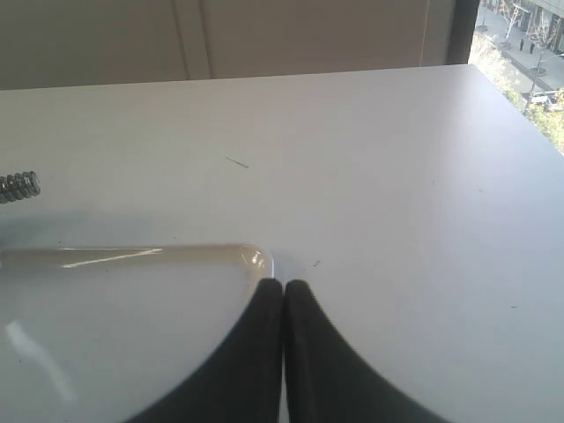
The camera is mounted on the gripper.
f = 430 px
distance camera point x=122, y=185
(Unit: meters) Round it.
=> 0.48 m
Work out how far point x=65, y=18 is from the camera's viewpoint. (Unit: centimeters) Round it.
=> 77 cm
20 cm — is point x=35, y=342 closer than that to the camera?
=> no
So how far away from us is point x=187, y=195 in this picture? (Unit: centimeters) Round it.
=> 46 cm
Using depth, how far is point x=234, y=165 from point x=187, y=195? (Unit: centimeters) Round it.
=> 7 cm
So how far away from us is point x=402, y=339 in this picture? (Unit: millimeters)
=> 296 mm
